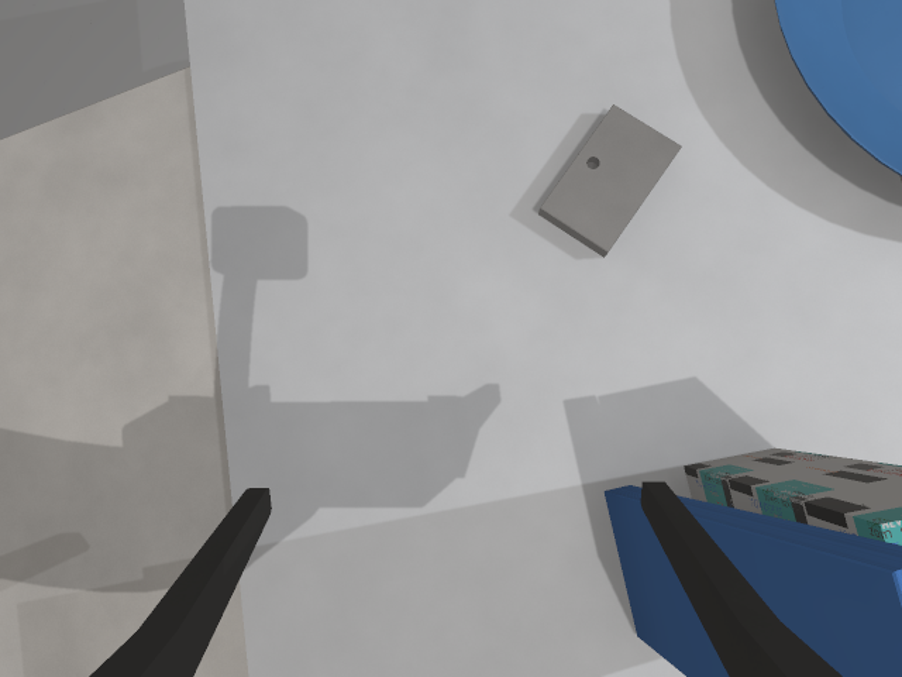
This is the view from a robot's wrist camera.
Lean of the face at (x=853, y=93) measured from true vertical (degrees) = 67
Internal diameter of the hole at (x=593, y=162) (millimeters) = 7
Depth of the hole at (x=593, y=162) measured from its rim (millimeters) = 7
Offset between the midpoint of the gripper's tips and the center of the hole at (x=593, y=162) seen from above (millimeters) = 168
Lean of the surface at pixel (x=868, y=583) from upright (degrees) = 10
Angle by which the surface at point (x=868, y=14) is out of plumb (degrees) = 90
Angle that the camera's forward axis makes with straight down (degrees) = 8
